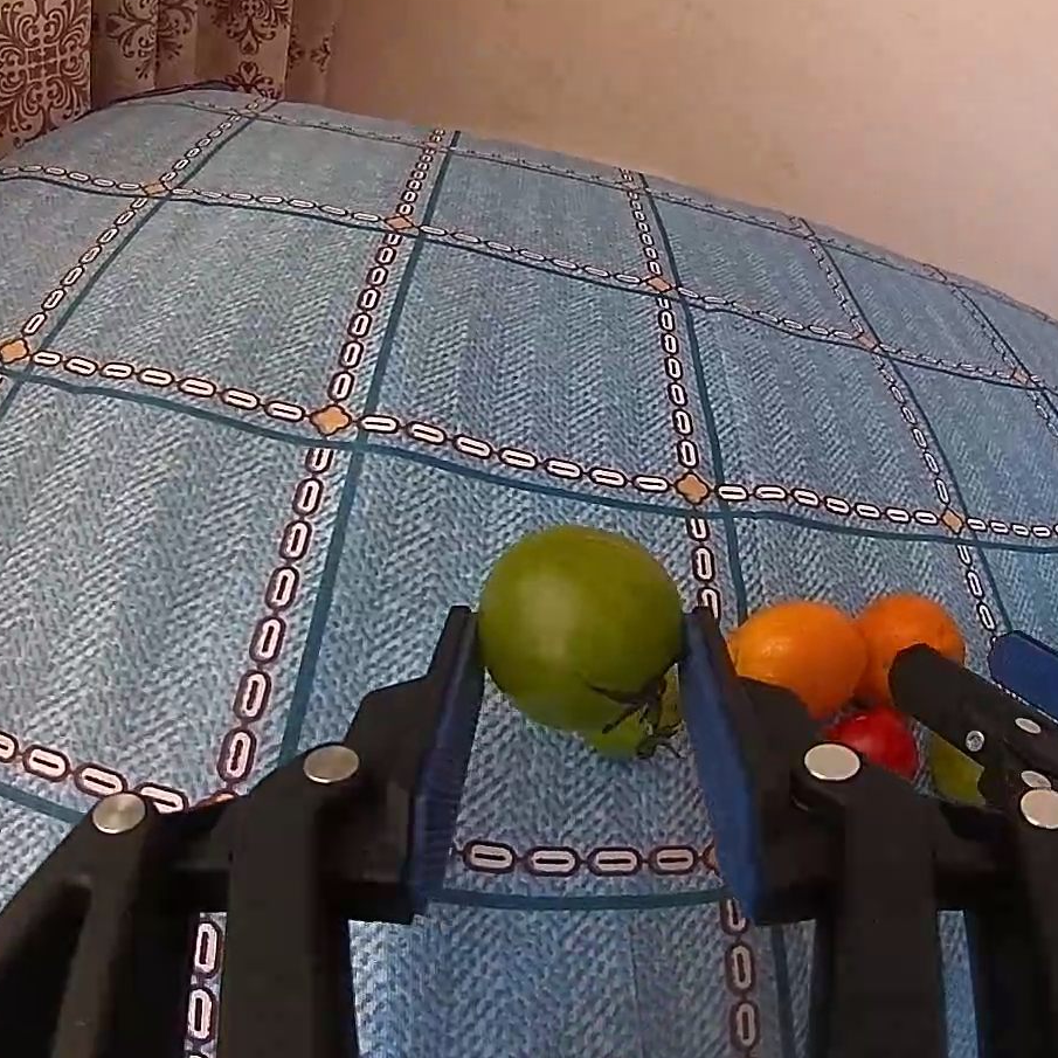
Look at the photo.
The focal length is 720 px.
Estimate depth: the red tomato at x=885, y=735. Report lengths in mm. 181 millimeters
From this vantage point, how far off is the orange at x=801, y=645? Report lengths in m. 0.188 meters
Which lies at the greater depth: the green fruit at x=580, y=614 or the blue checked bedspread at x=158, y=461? the blue checked bedspread
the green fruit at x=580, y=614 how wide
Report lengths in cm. 3.4 centimeters
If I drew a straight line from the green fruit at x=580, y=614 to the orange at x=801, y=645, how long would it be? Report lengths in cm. 10.4 centimeters
